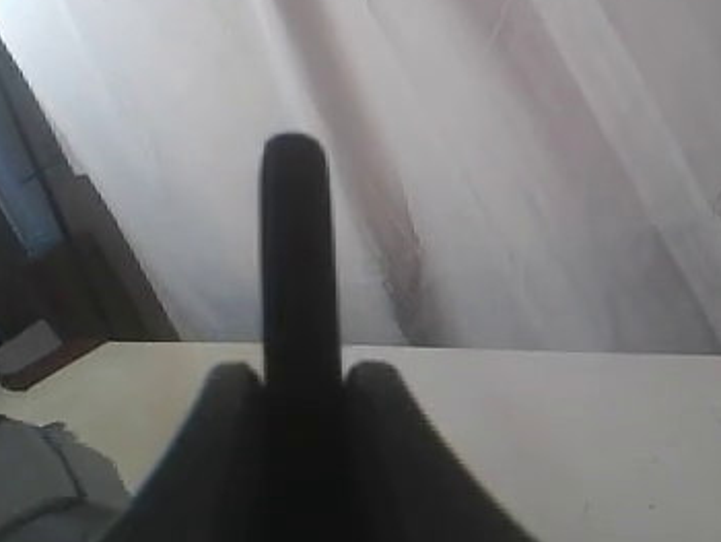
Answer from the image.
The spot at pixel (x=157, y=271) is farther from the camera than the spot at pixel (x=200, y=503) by 194.7 centimetres.
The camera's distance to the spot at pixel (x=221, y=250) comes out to 164.0 centimetres.
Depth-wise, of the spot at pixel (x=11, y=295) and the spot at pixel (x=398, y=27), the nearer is the spot at pixel (x=398, y=27).
